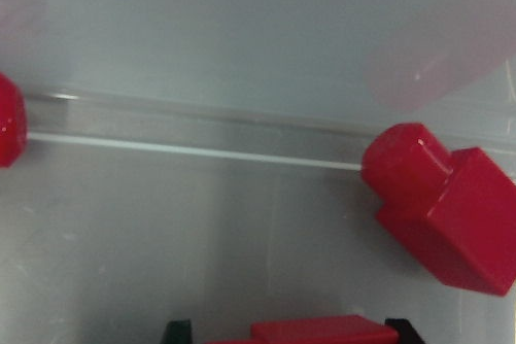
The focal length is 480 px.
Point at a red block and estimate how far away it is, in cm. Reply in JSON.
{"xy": [451, 208], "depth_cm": 14.6}
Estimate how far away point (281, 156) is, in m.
0.170
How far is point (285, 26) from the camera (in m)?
0.179
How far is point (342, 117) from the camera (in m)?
0.180
